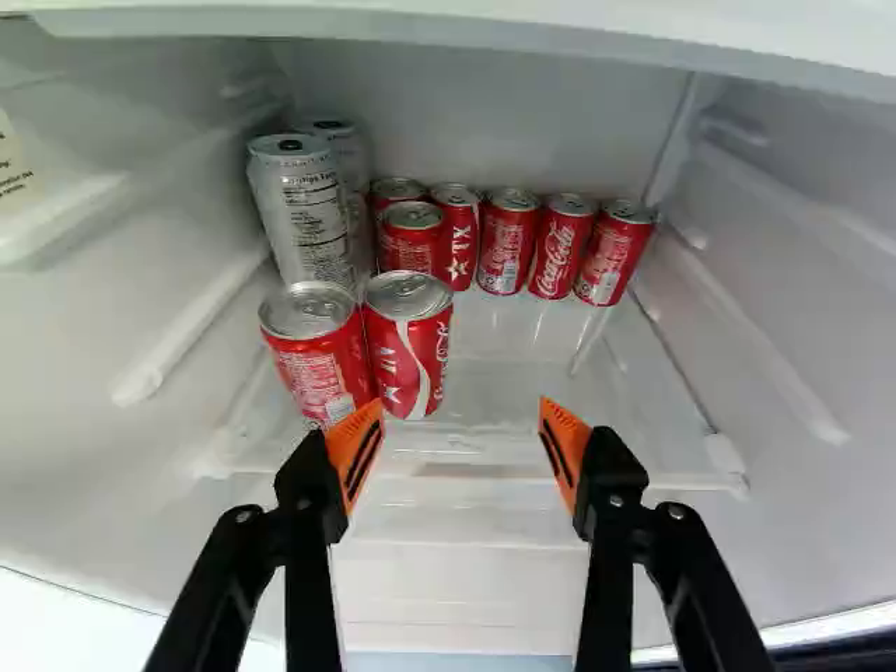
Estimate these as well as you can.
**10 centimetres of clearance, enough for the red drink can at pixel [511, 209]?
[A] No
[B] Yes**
[B] Yes

